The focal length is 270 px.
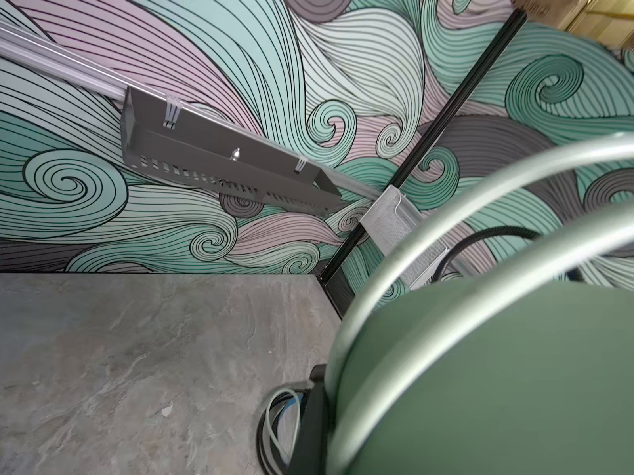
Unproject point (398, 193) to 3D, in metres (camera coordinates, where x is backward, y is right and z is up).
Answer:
(-0.815, 0.254, 0.125)

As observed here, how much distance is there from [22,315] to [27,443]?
0.675 feet

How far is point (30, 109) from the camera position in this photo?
1.373ft

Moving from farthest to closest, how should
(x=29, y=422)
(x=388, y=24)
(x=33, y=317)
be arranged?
(x=388, y=24) > (x=33, y=317) > (x=29, y=422)

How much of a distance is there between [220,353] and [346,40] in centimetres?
68.7

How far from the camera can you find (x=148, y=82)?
0.458 metres

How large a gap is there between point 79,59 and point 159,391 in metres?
0.509

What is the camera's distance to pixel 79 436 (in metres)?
0.408

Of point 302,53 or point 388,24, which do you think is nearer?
point 302,53

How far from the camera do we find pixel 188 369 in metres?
0.555

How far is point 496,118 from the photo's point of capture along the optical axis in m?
0.711

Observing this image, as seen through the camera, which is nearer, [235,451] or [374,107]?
[235,451]

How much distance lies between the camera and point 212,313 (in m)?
0.680

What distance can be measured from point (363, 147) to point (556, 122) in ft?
1.528

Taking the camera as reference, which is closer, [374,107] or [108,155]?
[108,155]

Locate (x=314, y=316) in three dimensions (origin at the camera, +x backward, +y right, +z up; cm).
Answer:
(-87.1, -0.8, -24.5)

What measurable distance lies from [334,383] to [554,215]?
2.500 ft

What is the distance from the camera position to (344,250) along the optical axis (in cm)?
102.8

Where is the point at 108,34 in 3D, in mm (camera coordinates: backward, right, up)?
(-402, -296, 271)

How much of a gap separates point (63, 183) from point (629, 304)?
68.9 centimetres

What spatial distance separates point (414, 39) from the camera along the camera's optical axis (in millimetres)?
617

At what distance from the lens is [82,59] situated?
0.391 m

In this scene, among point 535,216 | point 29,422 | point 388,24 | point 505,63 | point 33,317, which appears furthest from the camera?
point 505,63
